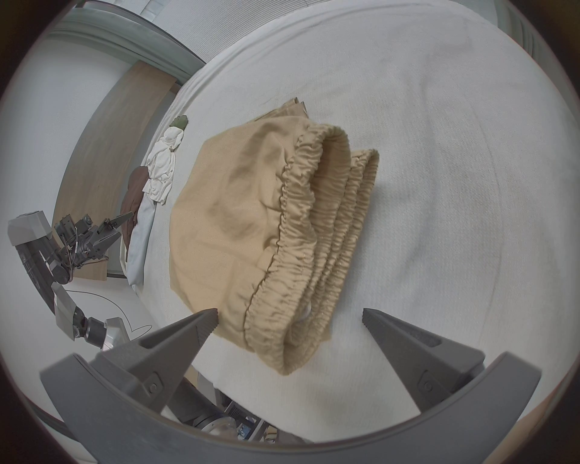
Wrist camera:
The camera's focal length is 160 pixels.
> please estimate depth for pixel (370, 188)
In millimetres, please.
94 mm
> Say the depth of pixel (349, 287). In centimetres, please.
10.9 cm
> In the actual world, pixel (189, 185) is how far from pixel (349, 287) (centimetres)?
21.9 cm
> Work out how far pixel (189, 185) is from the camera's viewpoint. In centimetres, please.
18.2 cm
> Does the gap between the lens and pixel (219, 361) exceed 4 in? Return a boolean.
True
